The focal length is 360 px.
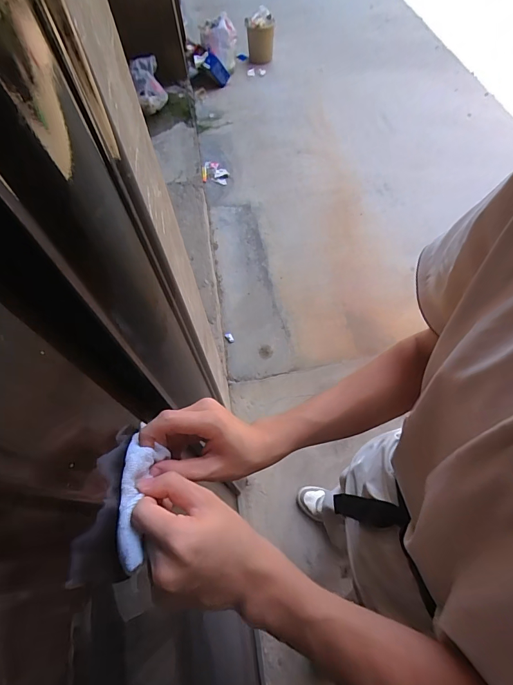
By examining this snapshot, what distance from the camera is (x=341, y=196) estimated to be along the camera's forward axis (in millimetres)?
1592

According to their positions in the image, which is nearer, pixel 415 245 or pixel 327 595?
pixel 327 595

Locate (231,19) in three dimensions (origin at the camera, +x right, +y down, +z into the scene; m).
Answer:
(-0.086, -1.099, 1.196)

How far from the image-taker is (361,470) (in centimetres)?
55.2

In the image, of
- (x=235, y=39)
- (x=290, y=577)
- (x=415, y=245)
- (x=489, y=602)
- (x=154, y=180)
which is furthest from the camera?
(x=415, y=245)

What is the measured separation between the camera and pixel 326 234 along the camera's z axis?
62.59 inches

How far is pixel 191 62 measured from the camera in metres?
1.37

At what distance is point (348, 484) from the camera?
22.31 inches

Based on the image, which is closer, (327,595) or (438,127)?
(327,595)

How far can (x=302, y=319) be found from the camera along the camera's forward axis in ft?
4.85

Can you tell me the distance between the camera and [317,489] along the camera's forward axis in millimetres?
1159

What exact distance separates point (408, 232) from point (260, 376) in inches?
35.26

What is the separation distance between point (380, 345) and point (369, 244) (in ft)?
1.52

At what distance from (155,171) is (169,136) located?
3.947 ft

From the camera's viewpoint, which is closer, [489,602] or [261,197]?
[489,602]

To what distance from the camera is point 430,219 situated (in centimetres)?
158.6

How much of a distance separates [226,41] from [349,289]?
3.383 feet

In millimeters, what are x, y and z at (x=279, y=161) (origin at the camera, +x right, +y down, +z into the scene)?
(100, -804, 1582)

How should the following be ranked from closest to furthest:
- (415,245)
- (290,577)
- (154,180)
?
(290,577) < (154,180) < (415,245)

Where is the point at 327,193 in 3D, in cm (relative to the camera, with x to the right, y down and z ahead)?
(31.1, -66.3, 159.4)

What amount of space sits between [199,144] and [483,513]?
65.28 inches

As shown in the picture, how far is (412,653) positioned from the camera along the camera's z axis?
278mm

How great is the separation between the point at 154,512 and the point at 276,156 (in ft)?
5.32
